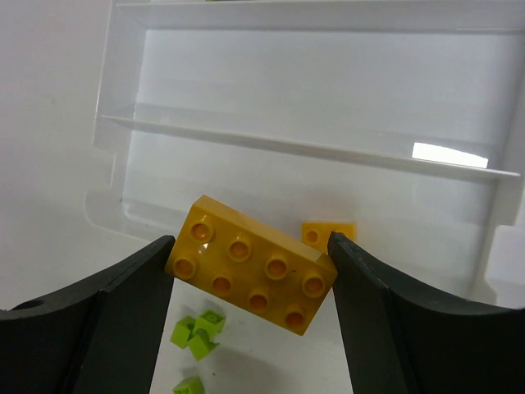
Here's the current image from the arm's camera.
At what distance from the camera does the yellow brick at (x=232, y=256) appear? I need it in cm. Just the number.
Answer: 12.1
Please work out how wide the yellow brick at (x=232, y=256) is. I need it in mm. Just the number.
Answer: 33
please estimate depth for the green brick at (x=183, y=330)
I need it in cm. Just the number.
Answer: 23.6
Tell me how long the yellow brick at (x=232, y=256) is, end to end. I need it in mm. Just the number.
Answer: 61
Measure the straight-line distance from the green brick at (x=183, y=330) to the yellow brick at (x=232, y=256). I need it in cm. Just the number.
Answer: 14.5
